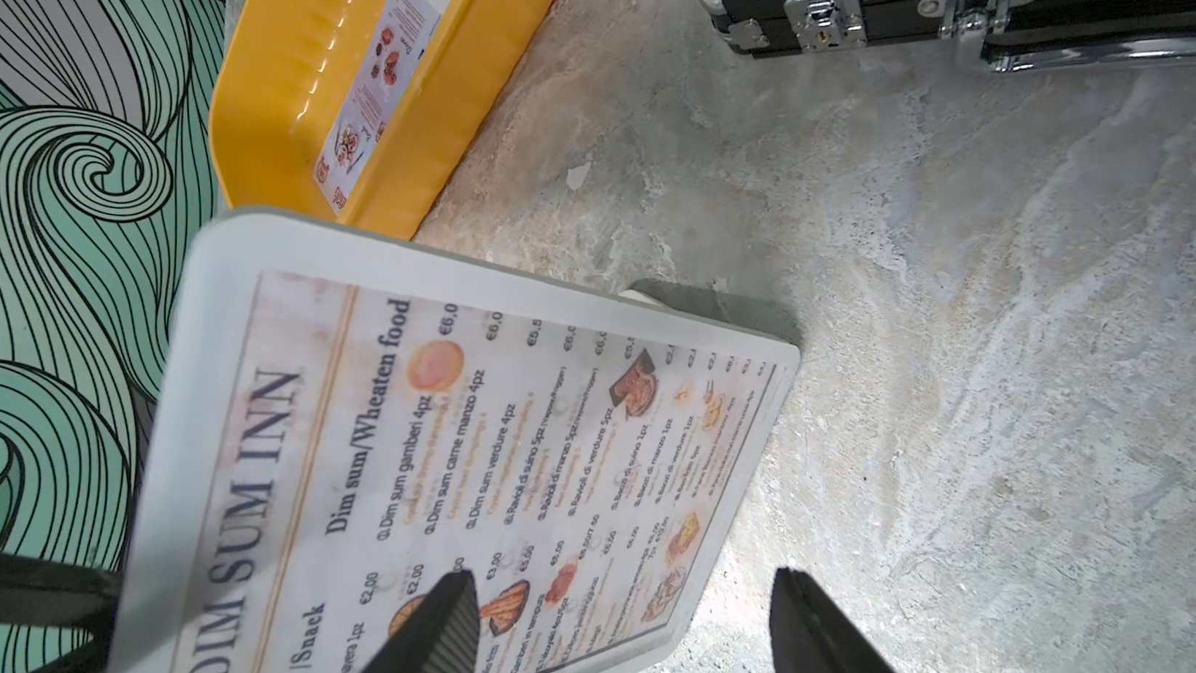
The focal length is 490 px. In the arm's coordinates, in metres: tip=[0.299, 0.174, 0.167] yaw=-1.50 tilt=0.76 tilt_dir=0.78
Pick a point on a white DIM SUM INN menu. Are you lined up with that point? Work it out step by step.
White DIM SUM INN menu: at (436, 436)
Where the gripper would land, going straight down: (797, 462)
Gap right in the picture ≈ -0.061 m
Gap up in the picture ≈ 0.024 m
Picture right, in the arm's axes = (cos(yaw), sin(yaw)) = (cos(-1.50), sin(-1.50)) = (0.071, -0.997)
Picture up, in the arm's axes = (-sin(yaw), cos(yaw)) = (0.997, 0.071)
Move = gap right × picture right + gap up × picture up = -0.061 × (0.071, -0.997) + 0.024 × (0.997, 0.071) = (0.020, 0.063) m
Target = tip + move = (0.299, 0.174) + (0.020, 0.063) = (0.319, 0.237) m
Distance to move = √(0.020² + 0.063²) = 0.066 m
Lined up (within 0.02 m)? 0.066 ≥ 0.02, so no
